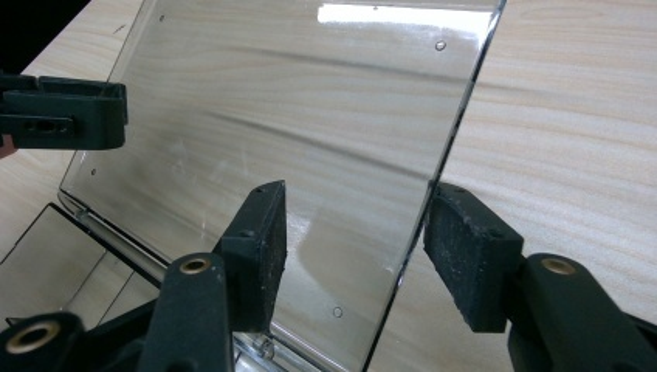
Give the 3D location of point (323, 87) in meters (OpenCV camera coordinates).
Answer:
(-0.003, -0.062, 0.213)

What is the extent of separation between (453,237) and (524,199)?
8.4 centimetres

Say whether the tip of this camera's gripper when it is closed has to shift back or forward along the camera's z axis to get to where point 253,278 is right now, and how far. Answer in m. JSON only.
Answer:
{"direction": "back", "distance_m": 0.041}

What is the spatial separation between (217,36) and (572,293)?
0.980 ft

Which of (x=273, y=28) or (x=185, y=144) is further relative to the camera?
(x=273, y=28)

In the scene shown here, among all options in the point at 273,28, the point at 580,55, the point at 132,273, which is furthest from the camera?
the point at 273,28

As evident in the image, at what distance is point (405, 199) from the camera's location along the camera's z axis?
16.1 centimetres

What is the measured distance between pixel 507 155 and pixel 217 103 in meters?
0.188

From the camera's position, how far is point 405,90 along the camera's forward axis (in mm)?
191

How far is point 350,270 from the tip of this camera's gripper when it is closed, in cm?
5.2

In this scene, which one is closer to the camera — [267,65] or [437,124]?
[437,124]

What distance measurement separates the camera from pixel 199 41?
28.8 centimetres

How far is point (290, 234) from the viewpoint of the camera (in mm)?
172

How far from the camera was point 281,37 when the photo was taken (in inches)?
9.90

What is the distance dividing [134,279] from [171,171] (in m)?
0.072

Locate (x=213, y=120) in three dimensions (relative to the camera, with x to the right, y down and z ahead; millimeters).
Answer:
(-80, -45, 233)

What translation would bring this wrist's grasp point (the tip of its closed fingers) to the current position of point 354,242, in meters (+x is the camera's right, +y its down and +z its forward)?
(0.003, 0.020, 0.047)

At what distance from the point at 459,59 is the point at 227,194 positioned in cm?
15.4

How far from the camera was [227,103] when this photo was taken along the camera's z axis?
0.778 ft

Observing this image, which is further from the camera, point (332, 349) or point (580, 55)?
point (580, 55)

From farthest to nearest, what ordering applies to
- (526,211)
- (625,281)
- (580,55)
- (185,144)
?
(185,144) → (580,55) → (526,211) → (625,281)

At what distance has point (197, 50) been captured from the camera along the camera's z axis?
11.11 inches

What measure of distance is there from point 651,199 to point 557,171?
3.2 cm

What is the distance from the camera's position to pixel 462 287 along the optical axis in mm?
76

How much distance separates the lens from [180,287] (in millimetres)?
61

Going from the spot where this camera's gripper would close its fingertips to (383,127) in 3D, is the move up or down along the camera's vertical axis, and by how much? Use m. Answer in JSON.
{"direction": "up", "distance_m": 0.038}

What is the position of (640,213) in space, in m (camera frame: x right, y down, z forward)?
(0.119, 0.010, 0.127)
